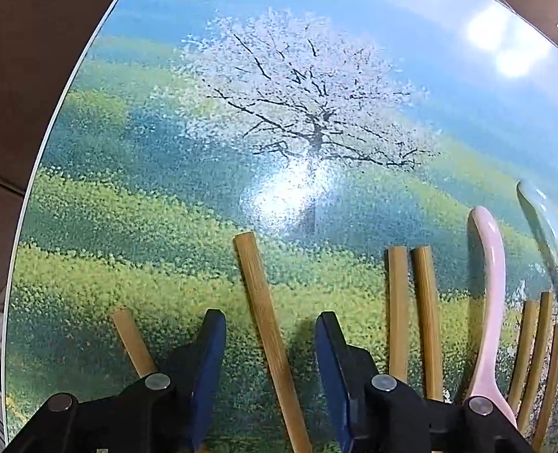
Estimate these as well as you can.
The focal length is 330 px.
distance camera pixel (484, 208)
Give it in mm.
157 mm

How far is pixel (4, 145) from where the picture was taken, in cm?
23.5 cm

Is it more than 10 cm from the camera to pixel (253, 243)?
yes

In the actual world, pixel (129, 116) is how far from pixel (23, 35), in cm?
16.6 cm

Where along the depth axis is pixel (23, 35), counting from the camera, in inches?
6.5 in

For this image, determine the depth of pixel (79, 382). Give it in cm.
11.1 cm

